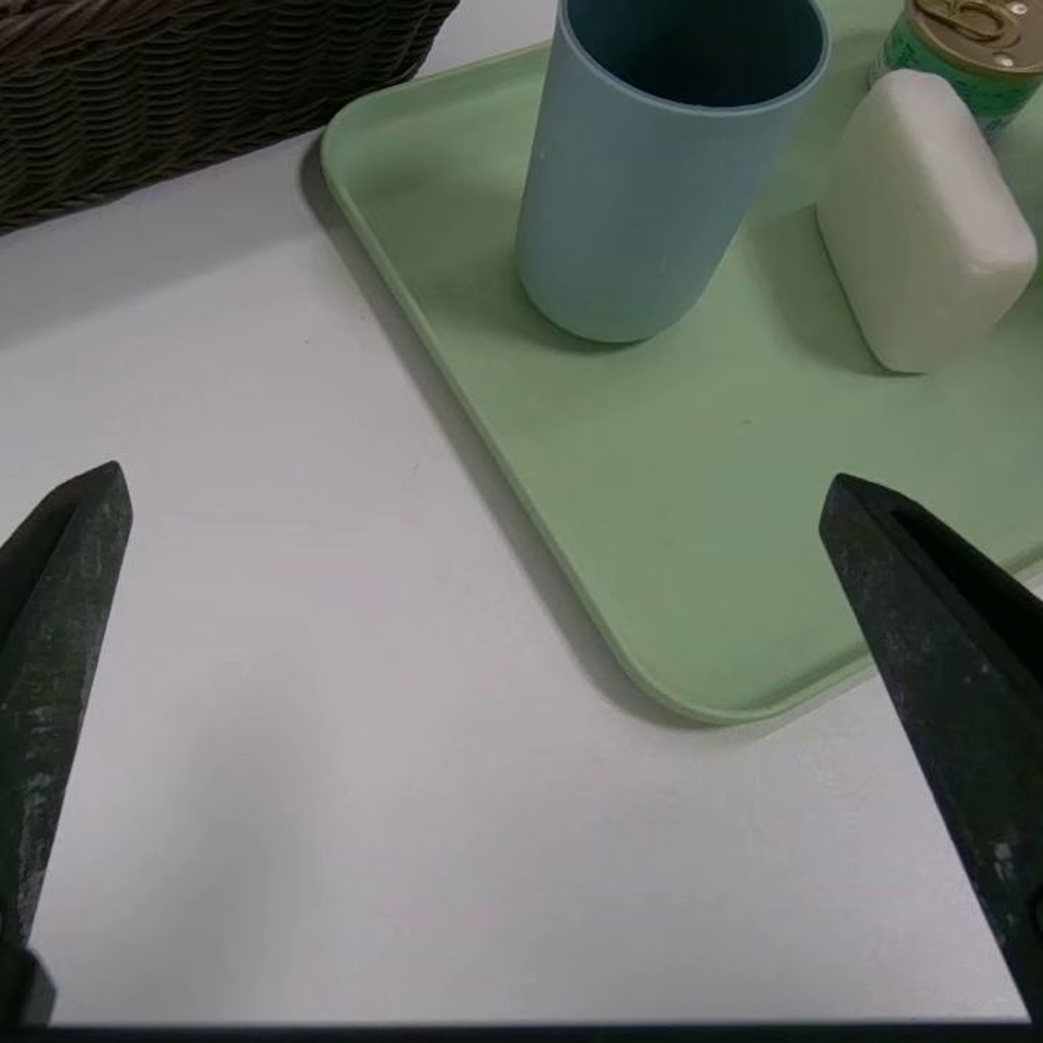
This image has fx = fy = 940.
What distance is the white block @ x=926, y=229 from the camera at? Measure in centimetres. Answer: 28.7
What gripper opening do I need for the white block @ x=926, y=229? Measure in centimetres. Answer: 5.8
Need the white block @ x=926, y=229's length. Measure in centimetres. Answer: 8.7
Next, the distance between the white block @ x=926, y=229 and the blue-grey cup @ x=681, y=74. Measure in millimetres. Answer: 90
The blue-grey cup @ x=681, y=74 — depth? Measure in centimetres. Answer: 28.6
